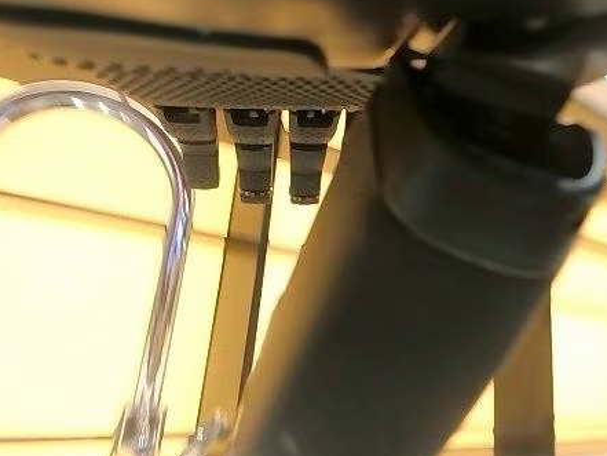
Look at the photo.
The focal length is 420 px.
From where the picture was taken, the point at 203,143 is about 15.2 centimetres away.
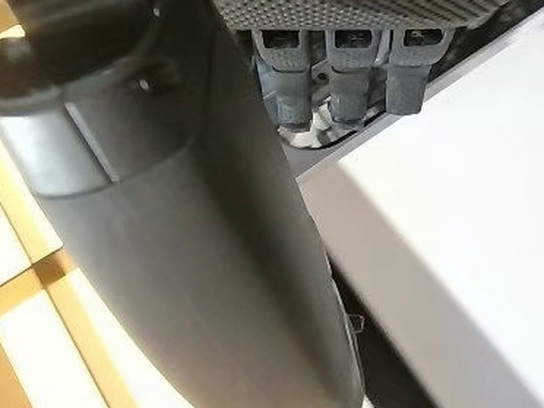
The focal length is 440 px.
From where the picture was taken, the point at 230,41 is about 6.2 centimetres away.
